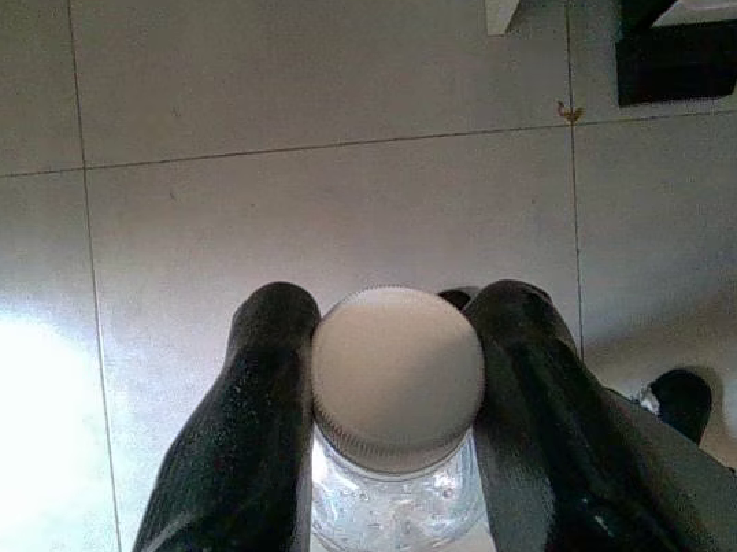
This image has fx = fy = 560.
line length the surface at (76, 533) to the surface at (719, 293) (centimeters): 84
the surface at (229, 237) z distance from camera (centimeters): 66
range the surface at (229, 237) to the surface at (530, 248) (centimeters): 35
